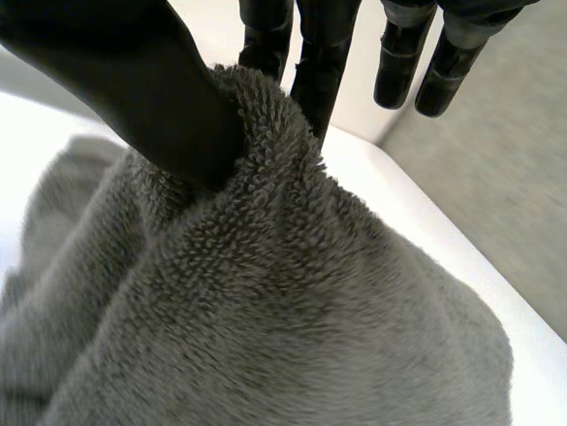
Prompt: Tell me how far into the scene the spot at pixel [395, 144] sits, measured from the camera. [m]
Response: 0.935

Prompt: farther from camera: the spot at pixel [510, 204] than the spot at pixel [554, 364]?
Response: yes

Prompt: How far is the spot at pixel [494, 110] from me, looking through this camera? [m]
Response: 0.742

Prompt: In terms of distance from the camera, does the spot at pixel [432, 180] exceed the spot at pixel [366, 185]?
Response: yes

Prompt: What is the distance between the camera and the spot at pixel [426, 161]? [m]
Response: 0.849

